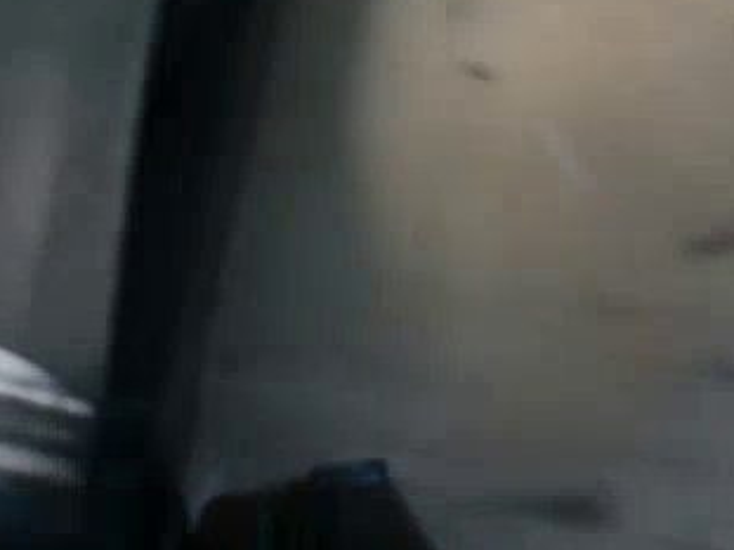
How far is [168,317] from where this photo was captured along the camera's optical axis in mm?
102

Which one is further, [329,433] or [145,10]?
[329,433]

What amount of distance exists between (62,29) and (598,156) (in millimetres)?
39

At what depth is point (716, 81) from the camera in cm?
10.3

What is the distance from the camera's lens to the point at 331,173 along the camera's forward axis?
10.9 centimetres

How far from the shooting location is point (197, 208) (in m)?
0.10

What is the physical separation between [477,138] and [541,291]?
0.01 metres

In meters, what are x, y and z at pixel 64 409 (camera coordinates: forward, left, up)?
(0.097, 0.021, -0.009)

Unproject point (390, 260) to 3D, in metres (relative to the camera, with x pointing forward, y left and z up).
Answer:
(0.111, -0.002, 0.001)

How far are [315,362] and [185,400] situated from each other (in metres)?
0.01

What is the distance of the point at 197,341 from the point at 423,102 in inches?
1.00

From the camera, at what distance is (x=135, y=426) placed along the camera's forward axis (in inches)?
3.95

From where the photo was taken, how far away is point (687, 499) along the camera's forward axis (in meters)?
0.12

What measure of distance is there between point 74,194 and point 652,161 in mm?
41

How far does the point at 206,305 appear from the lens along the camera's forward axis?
0.362 ft

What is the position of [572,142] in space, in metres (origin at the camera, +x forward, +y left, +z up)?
(0.105, -0.015, 0.010)

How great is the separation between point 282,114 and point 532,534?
40mm

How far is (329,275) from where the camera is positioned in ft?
0.37

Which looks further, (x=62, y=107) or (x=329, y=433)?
(x=329, y=433)

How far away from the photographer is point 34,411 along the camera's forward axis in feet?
0.32
